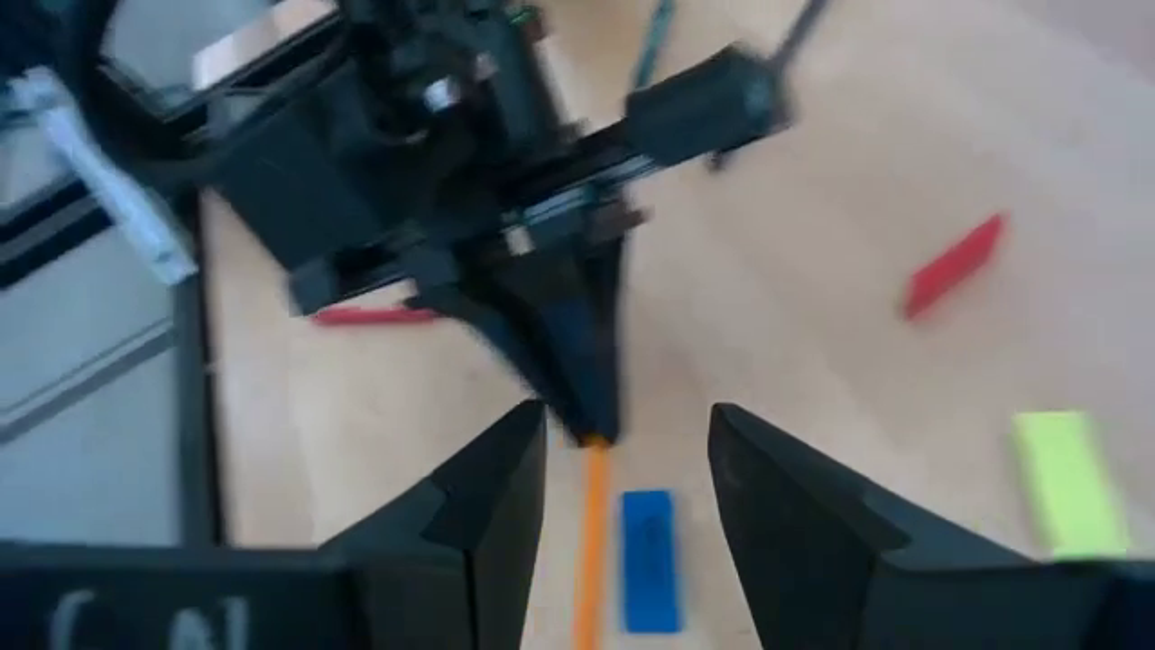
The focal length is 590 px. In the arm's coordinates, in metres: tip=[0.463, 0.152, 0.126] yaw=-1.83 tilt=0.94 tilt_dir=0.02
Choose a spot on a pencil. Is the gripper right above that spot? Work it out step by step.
Pencil: at (591, 544)
Spot straight below the gripper: (732, 542)
Gap right in the picture ~ -0.056 m
Gap up in the picture ~ 0.003 m
Picture right, in the arm's axes = (cos(yaw), sin(yaw)) = (cos(-1.83), sin(-1.83)) = (-0.256, -0.967)
Picture up, in the arm's axes = (-sin(yaw), cos(yaw)) = (0.967, -0.256)
Move = gap right * picture right + gap up * picture up = -0.056 * (-0.256, -0.967) + 0.003 * (0.967, -0.256) = (0.017, 0.053) m
Goal = tip + move = (0.463, 0.152) + (0.017, 0.053) = (0.480, 0.205) m
Distance to move = sqrt(0.017**2 + 0.053**2) = 0.056 m
Lined up (within 0.02 m)? 0.056 >= 0.02, so no
